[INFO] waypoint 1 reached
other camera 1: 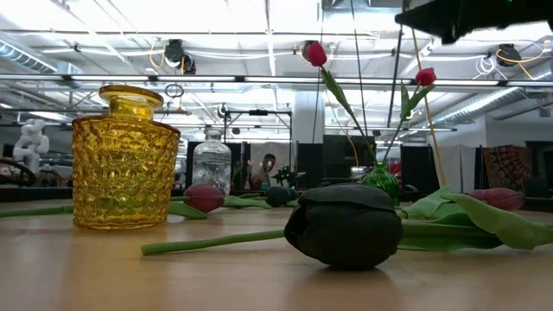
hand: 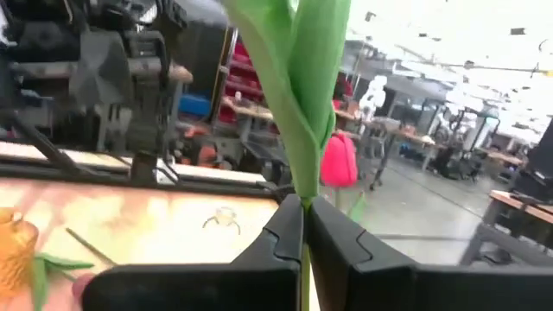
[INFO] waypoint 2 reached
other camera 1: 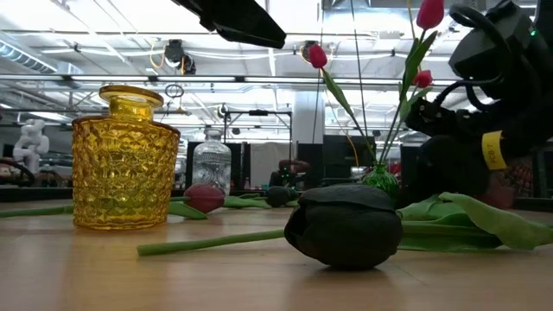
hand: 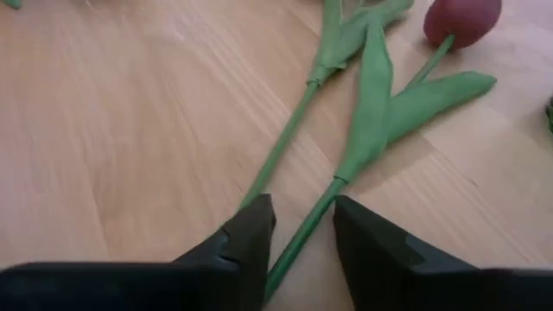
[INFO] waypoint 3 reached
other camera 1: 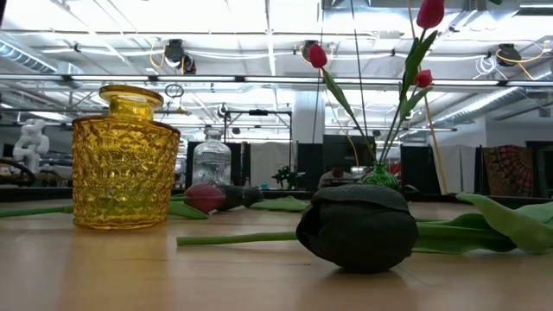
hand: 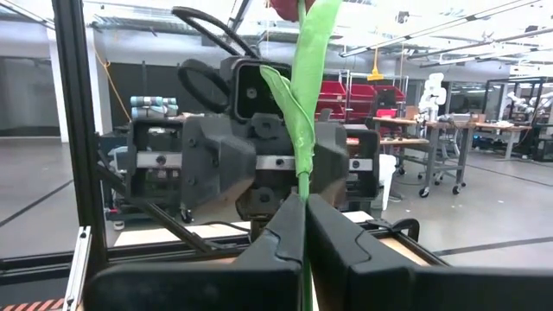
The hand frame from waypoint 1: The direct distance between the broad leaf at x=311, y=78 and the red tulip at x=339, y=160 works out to 6.0 inches.
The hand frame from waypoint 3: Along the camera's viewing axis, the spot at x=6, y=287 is 20.6 inches out.
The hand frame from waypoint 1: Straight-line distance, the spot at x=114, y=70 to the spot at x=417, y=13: 211.0 inches.
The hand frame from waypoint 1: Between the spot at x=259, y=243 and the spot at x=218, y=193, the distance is 27.7 inches.
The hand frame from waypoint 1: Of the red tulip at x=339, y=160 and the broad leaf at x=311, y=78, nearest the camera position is the broad leaf.
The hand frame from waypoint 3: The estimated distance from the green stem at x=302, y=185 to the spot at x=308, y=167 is 0.3 inches.
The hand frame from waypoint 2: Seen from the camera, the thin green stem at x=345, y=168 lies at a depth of 4.5 inches.
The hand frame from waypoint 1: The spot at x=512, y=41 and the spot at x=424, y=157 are 91.5 inches apart.
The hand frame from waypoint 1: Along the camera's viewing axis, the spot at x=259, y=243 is 2.6 inches out.
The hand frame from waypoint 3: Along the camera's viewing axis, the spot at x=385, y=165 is 114.6 inches out.
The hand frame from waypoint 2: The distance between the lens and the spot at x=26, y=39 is 6.3 inches.
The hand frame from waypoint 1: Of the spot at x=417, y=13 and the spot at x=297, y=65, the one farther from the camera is the spot at x=417, y=13.
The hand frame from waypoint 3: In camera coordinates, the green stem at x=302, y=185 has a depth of 4.4 inches.
